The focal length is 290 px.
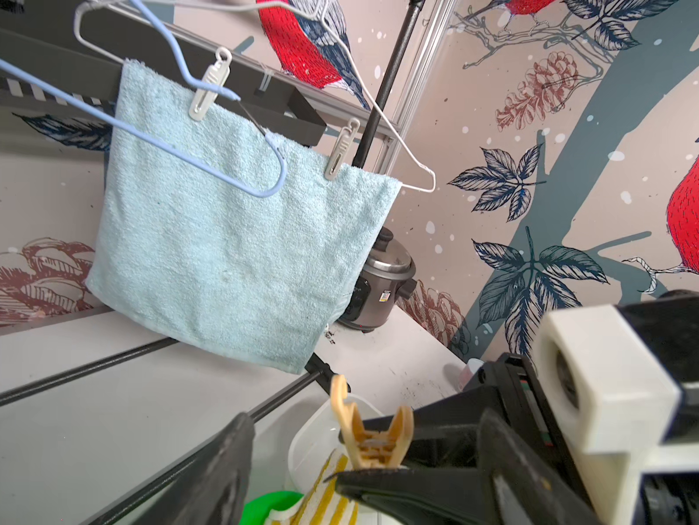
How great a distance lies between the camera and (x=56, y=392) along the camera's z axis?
39.9 cm

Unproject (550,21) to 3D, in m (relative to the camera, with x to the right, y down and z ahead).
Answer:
(0.415, -0.464, 0.577)

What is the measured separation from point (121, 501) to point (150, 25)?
512 millimetres

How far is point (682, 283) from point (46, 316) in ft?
3.60

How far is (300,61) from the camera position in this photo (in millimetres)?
581

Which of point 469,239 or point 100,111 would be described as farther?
point 469,239

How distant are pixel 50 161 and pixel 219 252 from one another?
266 mm

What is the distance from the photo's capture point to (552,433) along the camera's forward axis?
136 mm

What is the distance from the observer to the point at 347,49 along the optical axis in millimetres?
624

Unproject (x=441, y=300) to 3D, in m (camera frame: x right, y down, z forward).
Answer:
(0.267, 0.103, 0.845)

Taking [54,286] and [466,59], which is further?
[466,59]

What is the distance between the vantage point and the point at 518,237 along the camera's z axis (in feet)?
2.22

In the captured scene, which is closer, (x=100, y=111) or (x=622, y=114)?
(x=100, y=111)

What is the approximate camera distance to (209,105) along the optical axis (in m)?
0.30

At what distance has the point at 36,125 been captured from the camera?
389 mm

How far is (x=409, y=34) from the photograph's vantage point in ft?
1.28

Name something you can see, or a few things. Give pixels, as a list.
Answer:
- blue hanger [266, 193]

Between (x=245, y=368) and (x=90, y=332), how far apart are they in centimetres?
23.8
